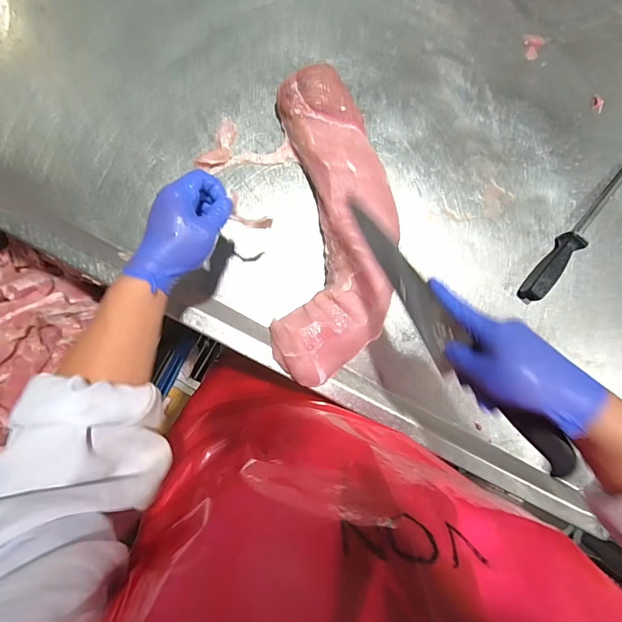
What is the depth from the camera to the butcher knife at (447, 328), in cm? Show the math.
Opposite edges: (351, 209), (576, 464)
Physical size across the line of sight ≈ 36.0 cm
Apparent size = √((576 − 351)² + (464 − 209)²) = 340 px
Focal length ≈ 370 px
Distance = focal length × physical size / apparent size = 370 × 36.0 / 340 = 39.2 cm
